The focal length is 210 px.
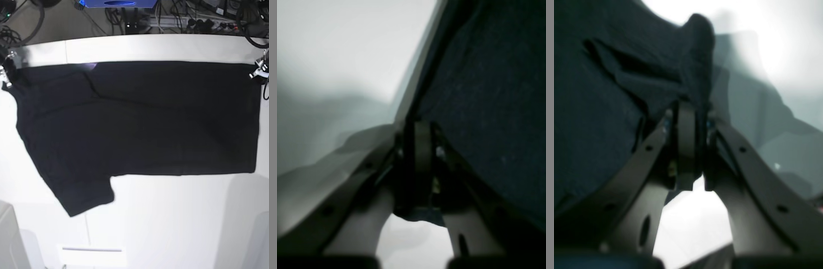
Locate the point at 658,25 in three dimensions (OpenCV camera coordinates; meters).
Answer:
(-0.023, -0.084, 0.158)

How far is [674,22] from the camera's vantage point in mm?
159

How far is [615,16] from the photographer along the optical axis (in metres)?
0.17

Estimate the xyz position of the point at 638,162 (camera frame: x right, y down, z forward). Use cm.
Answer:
(-1.9, 1.1, 7.8)

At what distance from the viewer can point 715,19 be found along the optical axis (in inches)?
5.90

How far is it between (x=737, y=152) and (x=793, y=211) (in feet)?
0.10

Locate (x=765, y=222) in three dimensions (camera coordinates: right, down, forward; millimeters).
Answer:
(21, 24, 54)

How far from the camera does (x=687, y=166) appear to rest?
97mm

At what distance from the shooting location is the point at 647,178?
70 millimetres

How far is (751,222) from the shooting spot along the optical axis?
64 mm

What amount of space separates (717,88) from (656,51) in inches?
2.19

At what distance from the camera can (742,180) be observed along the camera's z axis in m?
0.07

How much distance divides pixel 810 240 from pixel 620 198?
51mm

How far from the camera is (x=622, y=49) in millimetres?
174

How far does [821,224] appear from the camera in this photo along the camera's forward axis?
52mm

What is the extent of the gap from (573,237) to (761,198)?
5.0 centimetres
